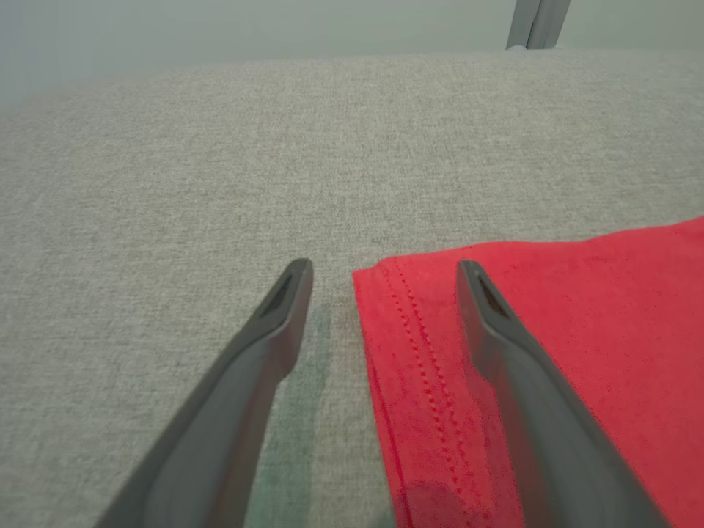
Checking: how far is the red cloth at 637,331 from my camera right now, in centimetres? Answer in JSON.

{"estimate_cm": 10.6}

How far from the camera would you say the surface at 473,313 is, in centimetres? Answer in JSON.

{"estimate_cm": 8.6}

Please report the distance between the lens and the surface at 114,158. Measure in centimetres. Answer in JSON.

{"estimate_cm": 18.5}

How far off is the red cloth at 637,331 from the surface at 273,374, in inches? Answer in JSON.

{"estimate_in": 4.4}

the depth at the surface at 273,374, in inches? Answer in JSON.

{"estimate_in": 3.1}

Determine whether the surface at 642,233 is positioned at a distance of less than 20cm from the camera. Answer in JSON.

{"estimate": true}

